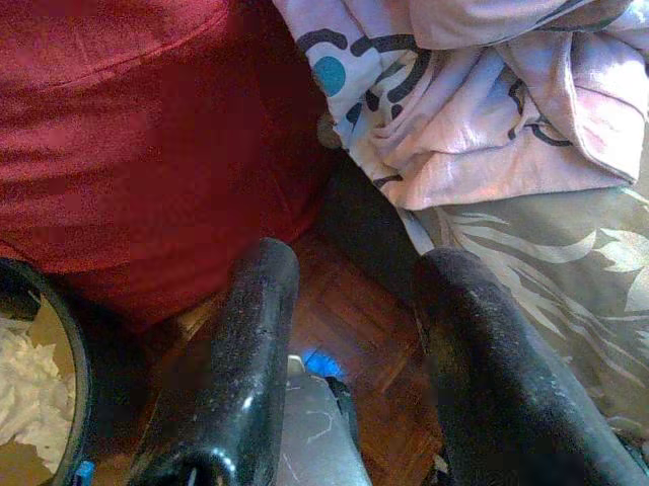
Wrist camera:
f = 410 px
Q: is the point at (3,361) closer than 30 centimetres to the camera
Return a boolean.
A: False
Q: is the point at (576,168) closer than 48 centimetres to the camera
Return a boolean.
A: True
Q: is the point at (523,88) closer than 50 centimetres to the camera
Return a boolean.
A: True
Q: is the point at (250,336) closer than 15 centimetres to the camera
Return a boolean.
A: True
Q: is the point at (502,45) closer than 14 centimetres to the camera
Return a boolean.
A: False
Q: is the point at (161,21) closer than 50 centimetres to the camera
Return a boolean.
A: True
